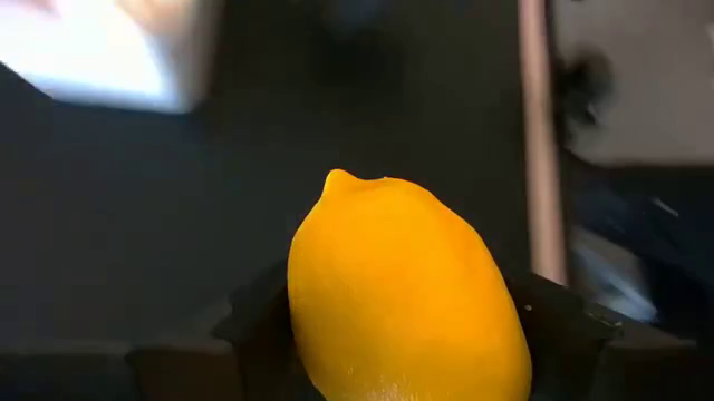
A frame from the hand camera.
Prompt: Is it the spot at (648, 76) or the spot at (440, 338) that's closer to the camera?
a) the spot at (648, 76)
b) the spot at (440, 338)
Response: b

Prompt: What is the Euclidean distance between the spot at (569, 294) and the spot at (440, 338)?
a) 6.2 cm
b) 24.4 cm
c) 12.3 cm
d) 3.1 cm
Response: d

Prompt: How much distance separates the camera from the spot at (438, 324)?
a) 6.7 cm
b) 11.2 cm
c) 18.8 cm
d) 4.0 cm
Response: a

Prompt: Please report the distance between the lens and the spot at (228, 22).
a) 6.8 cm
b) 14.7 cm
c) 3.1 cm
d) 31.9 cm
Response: d

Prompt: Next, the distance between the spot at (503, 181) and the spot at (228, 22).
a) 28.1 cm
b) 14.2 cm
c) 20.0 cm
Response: a

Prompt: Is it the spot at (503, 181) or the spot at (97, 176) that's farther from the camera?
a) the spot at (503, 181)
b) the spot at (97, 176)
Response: a

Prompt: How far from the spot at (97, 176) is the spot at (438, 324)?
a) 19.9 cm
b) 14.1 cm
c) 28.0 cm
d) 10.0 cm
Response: c

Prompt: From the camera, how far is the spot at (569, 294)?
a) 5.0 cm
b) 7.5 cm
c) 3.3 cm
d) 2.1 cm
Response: b

